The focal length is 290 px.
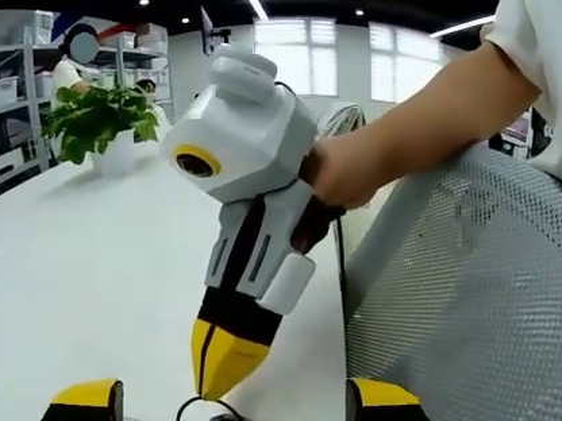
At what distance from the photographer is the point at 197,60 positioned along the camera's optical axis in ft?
16.559

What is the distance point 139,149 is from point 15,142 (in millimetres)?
1971

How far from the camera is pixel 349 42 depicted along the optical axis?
197.14 inches

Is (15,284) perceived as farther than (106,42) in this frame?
No

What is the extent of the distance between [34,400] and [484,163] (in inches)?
16.76

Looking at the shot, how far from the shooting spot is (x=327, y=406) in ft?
0.552

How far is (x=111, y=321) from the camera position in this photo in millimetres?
231

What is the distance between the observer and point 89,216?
0.468m

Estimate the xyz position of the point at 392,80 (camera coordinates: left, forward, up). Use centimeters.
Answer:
(-233.8, 518.0, 274.3)

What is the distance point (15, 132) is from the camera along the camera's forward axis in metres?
1.736

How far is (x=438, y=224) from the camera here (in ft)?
0.751

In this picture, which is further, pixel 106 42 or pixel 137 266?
pixel 106 42

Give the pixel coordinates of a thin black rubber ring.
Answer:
(179, 420)

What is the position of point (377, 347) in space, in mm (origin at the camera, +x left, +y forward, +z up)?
(-93, 233, -122)

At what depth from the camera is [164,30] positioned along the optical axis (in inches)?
155.24

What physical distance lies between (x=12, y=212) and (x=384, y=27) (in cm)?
644.0

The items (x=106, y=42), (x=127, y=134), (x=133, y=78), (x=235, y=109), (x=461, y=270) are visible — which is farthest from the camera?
(x=133, y=78)

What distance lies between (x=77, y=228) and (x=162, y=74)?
457.5 centimetres
